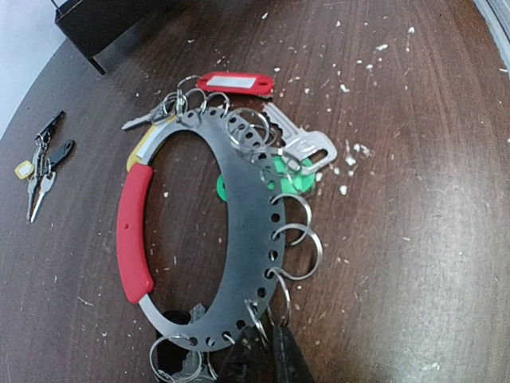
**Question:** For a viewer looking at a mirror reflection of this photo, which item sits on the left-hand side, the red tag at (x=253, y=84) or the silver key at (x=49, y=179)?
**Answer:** the red tag

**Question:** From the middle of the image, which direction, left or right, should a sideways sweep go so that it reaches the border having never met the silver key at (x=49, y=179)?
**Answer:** right

